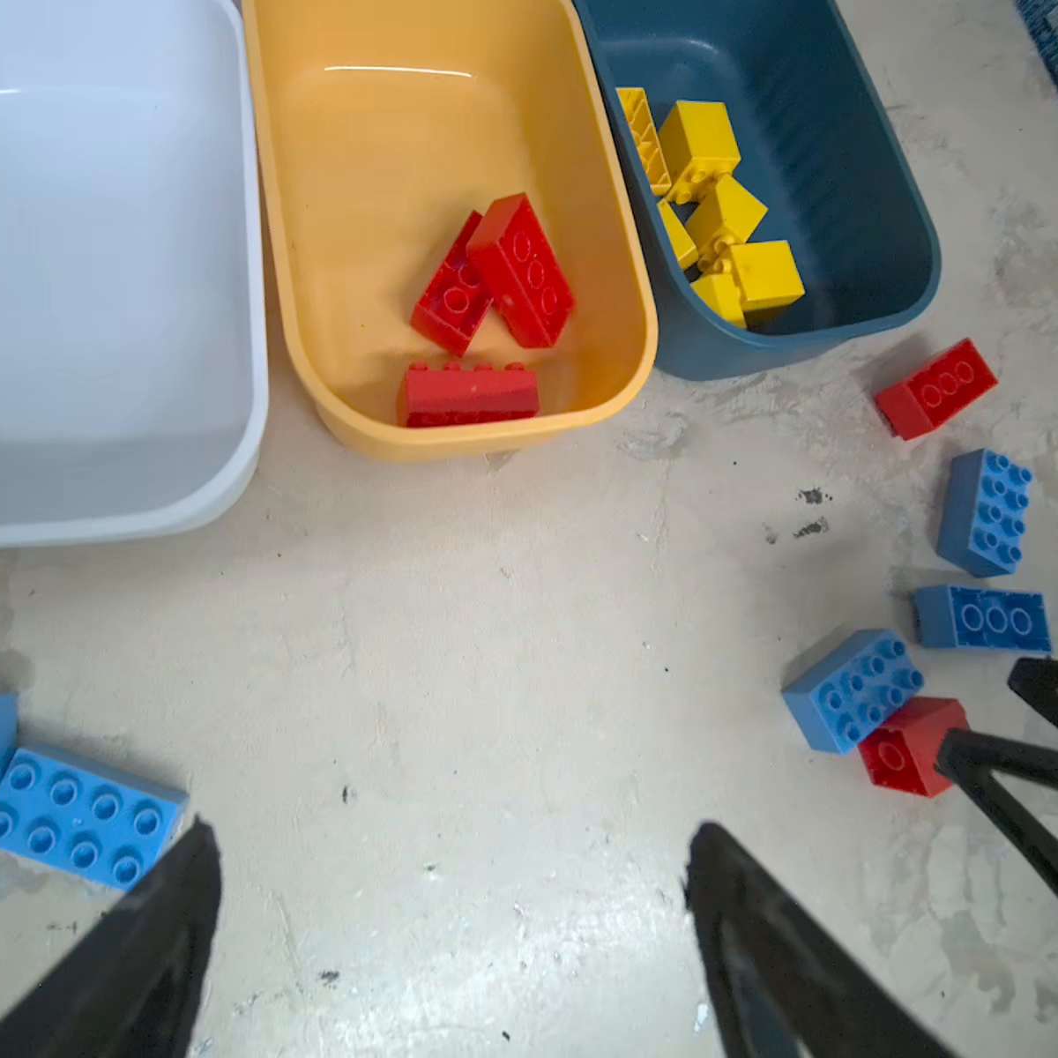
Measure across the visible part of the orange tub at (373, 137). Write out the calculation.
True span ≈ 16.3 cm
Edges: (267, 237), (626, 202)
Span in pixels = √((626 - 267)² + (237 - 202)²) = 361 px
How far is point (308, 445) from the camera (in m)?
0.291
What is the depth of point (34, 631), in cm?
25.2
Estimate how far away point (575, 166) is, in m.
0.302
